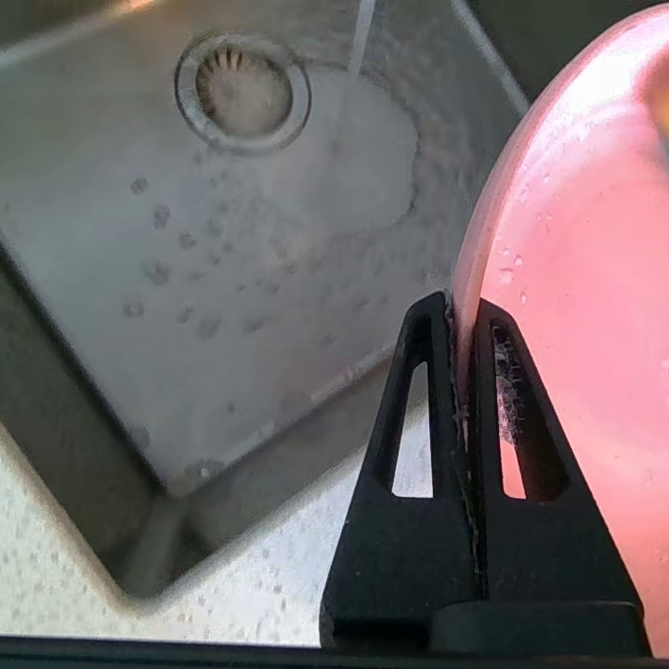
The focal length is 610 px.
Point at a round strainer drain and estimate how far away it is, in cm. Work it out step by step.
Location: (240, 75)
Opposite edges: (176, 92), (308, 92)
Size in pixels = 308 − 176 = 132 px
Physical size ≈ 11.2 cm
Distance = focal length × physical size / size in pixels = 610 × 11.2 / 132 = 51.8 cm
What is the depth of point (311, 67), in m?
0.542
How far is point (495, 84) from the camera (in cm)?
61.4
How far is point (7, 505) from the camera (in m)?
0.261
